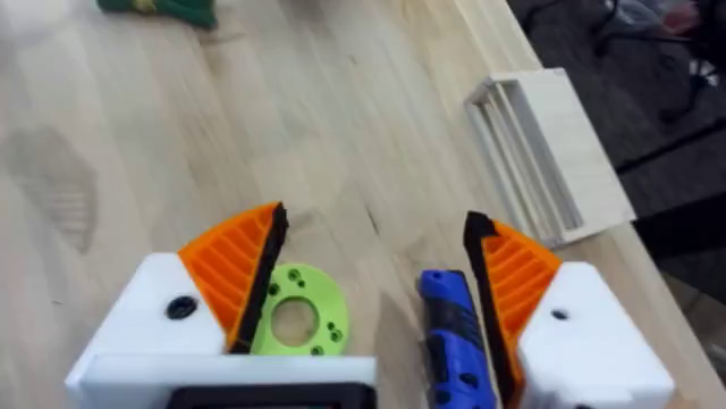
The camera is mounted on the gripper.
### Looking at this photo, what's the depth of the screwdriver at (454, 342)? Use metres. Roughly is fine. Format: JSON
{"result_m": 0.34}

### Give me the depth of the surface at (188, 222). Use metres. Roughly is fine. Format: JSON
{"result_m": 0.34}

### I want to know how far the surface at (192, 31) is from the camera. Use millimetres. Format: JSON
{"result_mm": 392}

